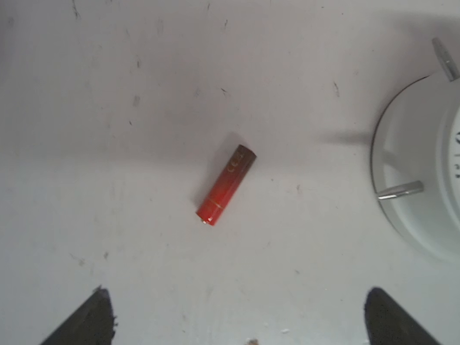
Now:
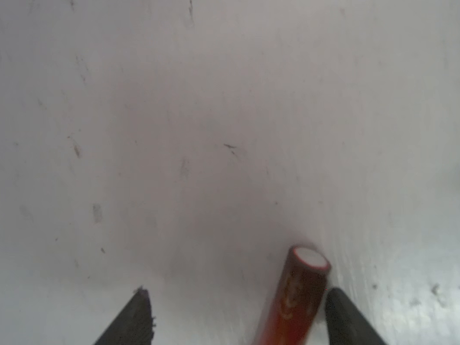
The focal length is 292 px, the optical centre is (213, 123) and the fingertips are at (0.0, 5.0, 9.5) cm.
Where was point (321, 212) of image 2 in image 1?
[257, 134]
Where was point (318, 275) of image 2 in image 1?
[252, 153]
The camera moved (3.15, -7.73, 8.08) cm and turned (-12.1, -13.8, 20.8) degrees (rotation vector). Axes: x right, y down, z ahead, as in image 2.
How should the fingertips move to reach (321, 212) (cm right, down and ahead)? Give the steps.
Match in image 1: (257, 134)
Lens distortion: small
Corrected for the turn = (257, 134) rotated by (12.1, 13.8, -20.8) degrees = (323, 40)
Shift in y = 40 - 212 = -172 px
Pixels from centre = 40 - 123 = -83 px
Depth = (focal length × move down - pixels from centre × move ahead) / shift = (292 × (-7.73) - (-83) × 8.08) / (-172) = (-2257.16 - (-670.64)) / (-172) = -1586.52 / (-172) = 9.2 cm
Right of the camera ≈ 3.4 cm
Down from the camera ≈ 2.6 cm
From the fingertips = (right, down, depth) - fingertips = (3.4, 2.6, 9.2) - (0.0, 5.0, 9.5) = (3.4, -2.4, -0.3) cm
Between the fingers? no
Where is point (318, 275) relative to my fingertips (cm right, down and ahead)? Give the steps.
Match in image 1: (252, 153)
Lens distortion: small
Corrected for the turn = (252, 153) rotated by (12.1, 13.8, -20.8) degrees = (324, 62)
Shift in y = 62 - 275 = -213 px
Pixels from centre = 62 - 123 = -61 px
Depth = (focal length × move down - pixels from centre × move ahead) / shift = (292 × (-7.73) - (-61) × 8.08) / (-213) = (-2257.16 - (-492.88)) / (-213) = -1764.28 / (-213) = 8.3 cm
Right of the camera ≈ 3.0 cm
Down from the camera ≈ 4.0 cm
From the fingertips = (right, down, depth) - fingertips = (3.0, 4.0, 8.3) - (0.0, 5.0, 9.5) = (3.0, -1.0, -1.2) cm
Between the fingers? maybe
